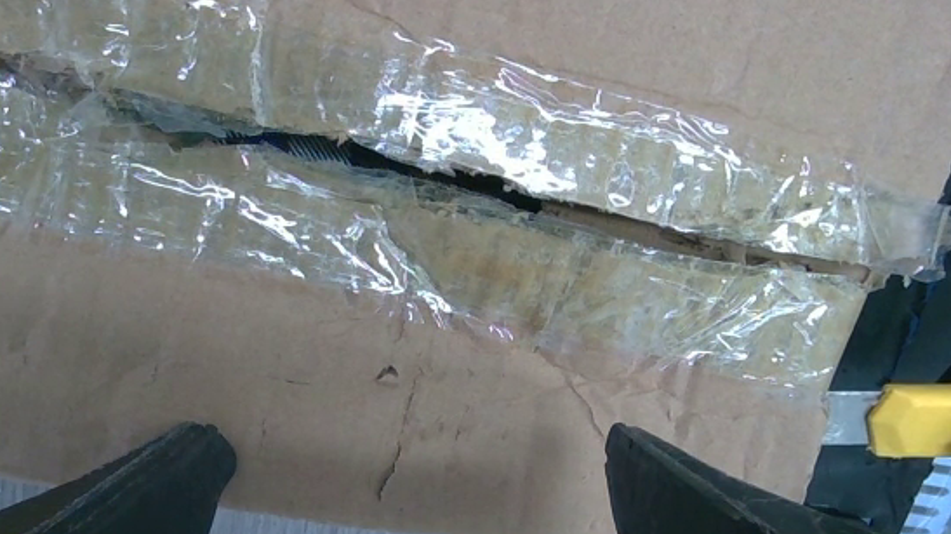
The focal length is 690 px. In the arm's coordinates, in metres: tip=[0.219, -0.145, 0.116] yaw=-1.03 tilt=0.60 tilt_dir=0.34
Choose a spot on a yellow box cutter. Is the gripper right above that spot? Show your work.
Yellow box cutter: at (906, 420)
Where the gripper would land: (408, 438)
Offset right in the image ≈ 0.134 m
Offset up in the image ≈ -0.007 m, after correcting for the viewing angle (in raw pixels, the point is above the landing spot)
Image right, in the arm's axes = (cos(yaw), sin(yaw)) = (cos(-1.03), sin(-1.03)) = (0.515, -0.857)
Image up, in the arm's axes = (-sin(yaw), cos(yaw)) = (0.857, 0.515)
Move = offset right × image right + offset up × image up = 0.134 × (0.515, -0.857) + (-0.007) × (0.857, 0.515) = (0.063, -0.118) m
New position = tip + move = (0.219, -0.145) + (0.063, -0.118) = (0.282, -0.263) m
Length of the move = √(0.063² + (-0.118)²) = 0.134 m
Lined up (within 0.02 m)? 0.134 ≥ 0.02, so no
